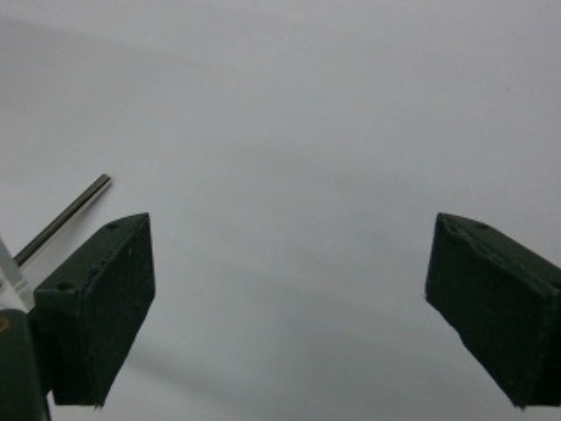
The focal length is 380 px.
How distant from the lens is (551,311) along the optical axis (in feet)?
0.22

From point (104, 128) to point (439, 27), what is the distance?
0.23m

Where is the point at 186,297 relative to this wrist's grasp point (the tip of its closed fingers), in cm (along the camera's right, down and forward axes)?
(-4.0, 2.8, 3.9)

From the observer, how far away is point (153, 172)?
0.18m

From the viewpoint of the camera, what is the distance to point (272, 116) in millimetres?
208

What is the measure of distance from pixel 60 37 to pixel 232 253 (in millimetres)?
195

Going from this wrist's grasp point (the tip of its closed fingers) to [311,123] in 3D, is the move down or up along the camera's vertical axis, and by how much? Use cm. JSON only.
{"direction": "up", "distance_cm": 5.3}

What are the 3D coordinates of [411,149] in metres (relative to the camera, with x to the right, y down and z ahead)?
(0.067, -0.031, 0.201)

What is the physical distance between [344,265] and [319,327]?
29 millimetres

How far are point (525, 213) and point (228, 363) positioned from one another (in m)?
0.15

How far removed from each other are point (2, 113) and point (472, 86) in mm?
269

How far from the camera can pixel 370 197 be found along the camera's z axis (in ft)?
0.60

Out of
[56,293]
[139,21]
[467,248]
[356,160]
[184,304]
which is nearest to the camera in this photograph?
[56,293]

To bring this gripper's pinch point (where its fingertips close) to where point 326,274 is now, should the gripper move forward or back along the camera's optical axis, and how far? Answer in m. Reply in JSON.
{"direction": "forward", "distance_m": 0.050}

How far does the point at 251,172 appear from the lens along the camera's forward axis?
18.6 cm

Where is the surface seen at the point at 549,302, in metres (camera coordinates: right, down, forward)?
(0.045, 0.016, 0.067)

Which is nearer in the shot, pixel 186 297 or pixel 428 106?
pixel 186 297

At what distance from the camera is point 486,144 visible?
0.677 feet

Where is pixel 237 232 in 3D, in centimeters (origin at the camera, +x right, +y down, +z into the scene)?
(-1.9, 1.0, 16.9)

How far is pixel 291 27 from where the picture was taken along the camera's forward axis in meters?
0.26

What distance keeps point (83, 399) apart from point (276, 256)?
0.346 feet

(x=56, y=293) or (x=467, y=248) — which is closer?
(x=56, y=293)

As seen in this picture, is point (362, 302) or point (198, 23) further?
point (198, 23)

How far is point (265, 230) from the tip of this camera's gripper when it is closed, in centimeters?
5.9

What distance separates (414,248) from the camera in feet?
0.56

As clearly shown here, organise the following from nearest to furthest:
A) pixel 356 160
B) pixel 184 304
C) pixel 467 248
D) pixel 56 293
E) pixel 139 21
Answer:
pixel 56 293, pixel 467 248, pixel 184 304, pixel 356 160, pixel 139 21

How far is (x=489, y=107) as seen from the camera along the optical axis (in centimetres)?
22.3
